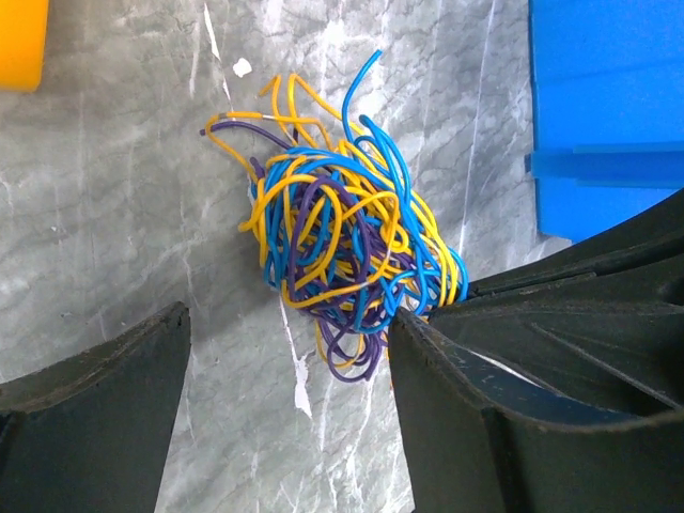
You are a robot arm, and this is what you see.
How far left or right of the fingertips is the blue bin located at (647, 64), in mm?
168 mm to the right, roughly.

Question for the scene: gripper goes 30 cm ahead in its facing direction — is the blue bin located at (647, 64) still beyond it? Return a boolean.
False

